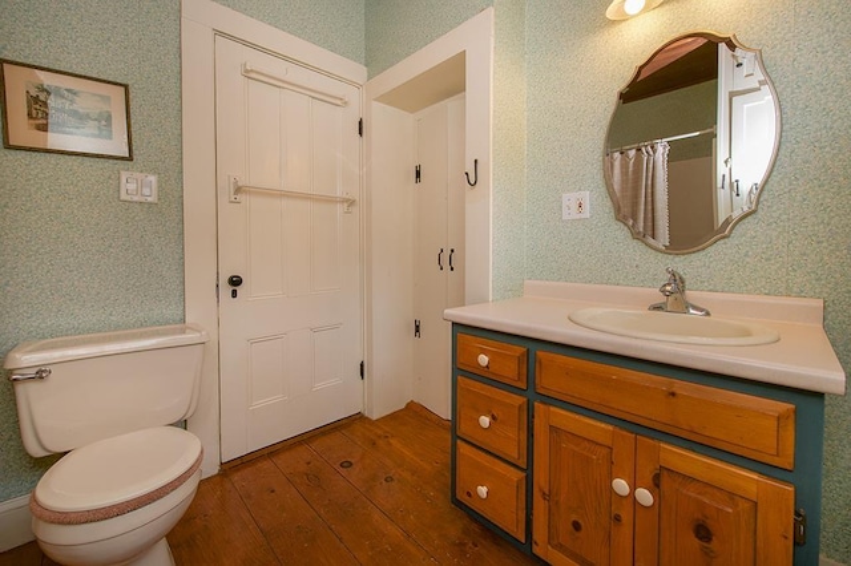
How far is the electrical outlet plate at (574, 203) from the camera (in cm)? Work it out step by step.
Edge pixels: (576, 191), (576, 219)
Physical size ≈ 12.2 cm
Size in the image = 219 - 191 = 28 px
Focal length ≈ 370 px
Distance = focal length * physical size / size in the image = 370 * 12.2 / 28 = 161.2 cm
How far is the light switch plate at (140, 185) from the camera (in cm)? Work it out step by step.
Edge pixels: (119, 187), (157, 187)
Physical size ≈ 15.9 cm
Size in the image = 157 - 119 = 38 px
Distance = focal length * physical size / size in the image = 370 * 15.9 / 38 = 154.8 cm
